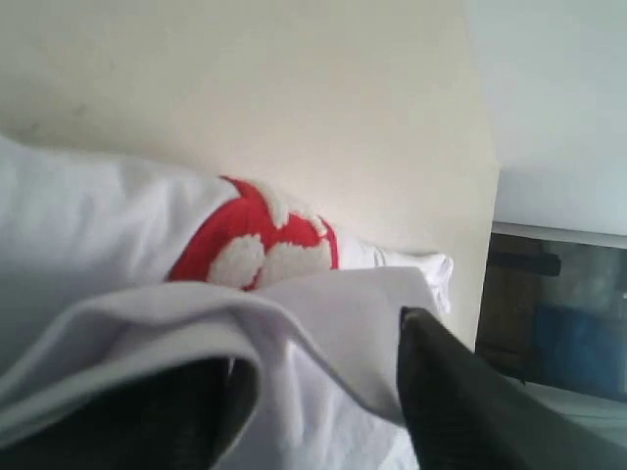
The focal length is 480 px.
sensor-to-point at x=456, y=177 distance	23.1 in
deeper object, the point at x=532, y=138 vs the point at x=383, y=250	The point at x=532, y=138
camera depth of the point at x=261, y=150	7.9 in
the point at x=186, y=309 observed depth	4.1 in
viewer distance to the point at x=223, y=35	6.7 in
